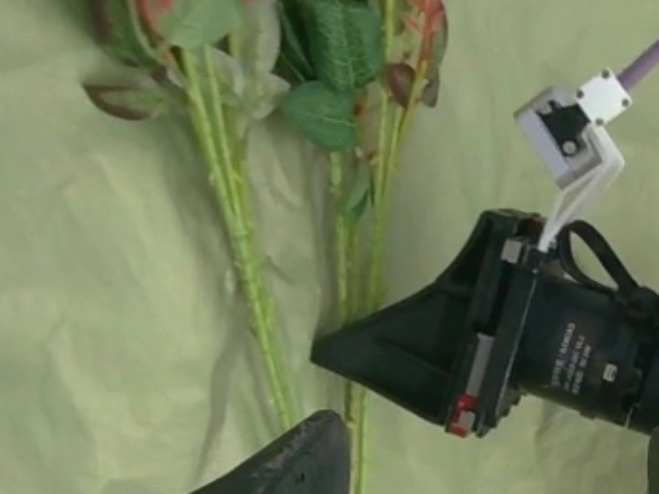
camera depth of the spot at pixel (470, 157)	51.2 cm
the spot at pixel (89, 351) distance to camera	34.8 cm
camera depth of the spot at pixel (428, 437)	47.7 cm
the spot at pixel (476, 261) distance to camera	36.4 cm
point-to-point distance the spot at pixel (309, 154)–the spot at pixel (476, 261)	10.7 cm
measured depth of the spot at pixel (309, 154)	42.3 cm
camera depth of the spot at pixel (271, 66)	36.7 cm
